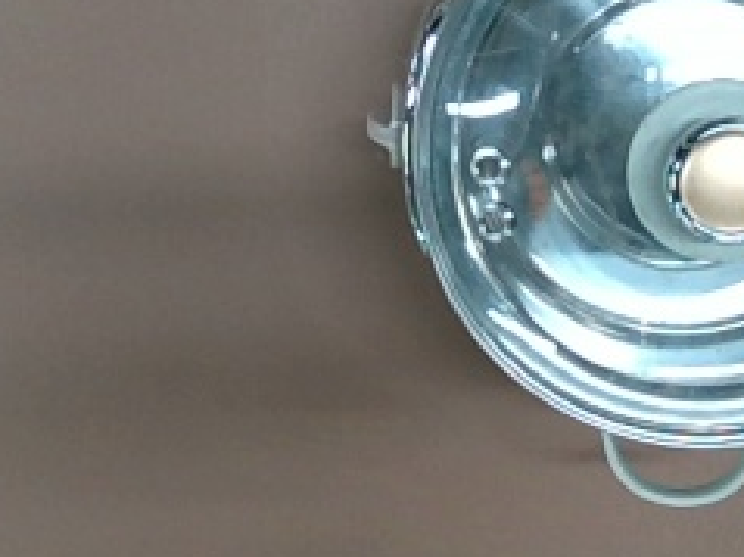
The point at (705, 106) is 16 cm above the work surface.
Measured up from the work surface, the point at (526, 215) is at 9 cm.
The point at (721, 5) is 4 cm above the work surface.
